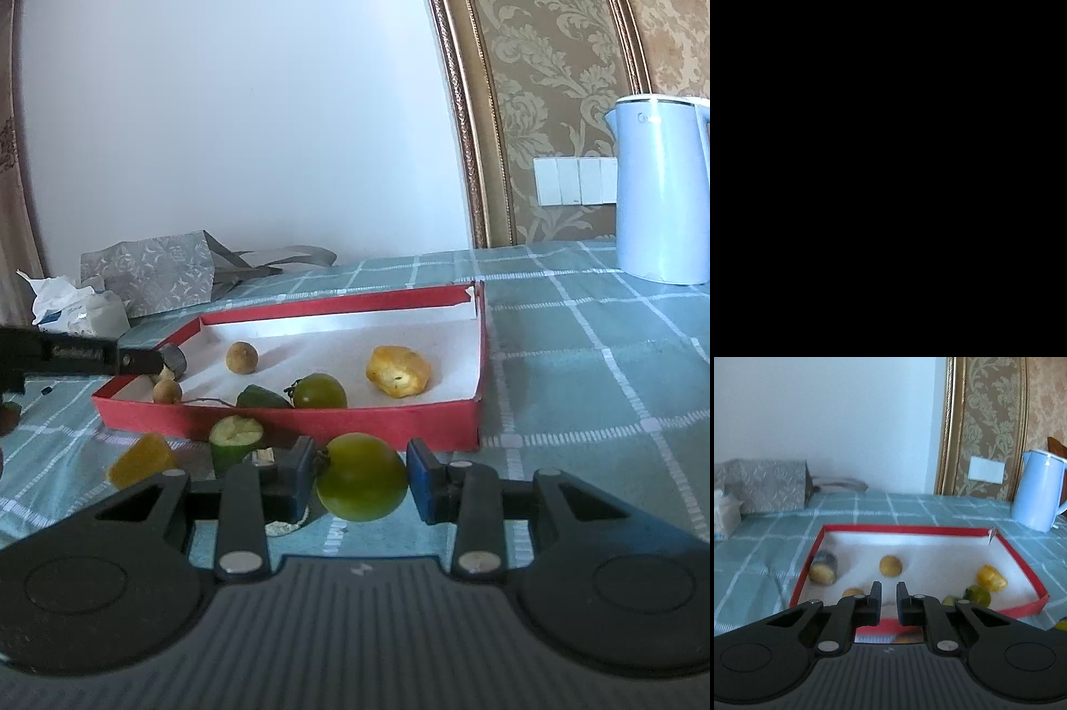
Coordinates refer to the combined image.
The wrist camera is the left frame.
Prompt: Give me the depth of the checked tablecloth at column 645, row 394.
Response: 8.8 in

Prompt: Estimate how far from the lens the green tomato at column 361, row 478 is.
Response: 4.9 in

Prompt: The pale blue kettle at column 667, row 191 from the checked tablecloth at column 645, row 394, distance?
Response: 12.0 in

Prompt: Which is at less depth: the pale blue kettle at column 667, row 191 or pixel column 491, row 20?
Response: The pale blue kettle at column 667, row 191

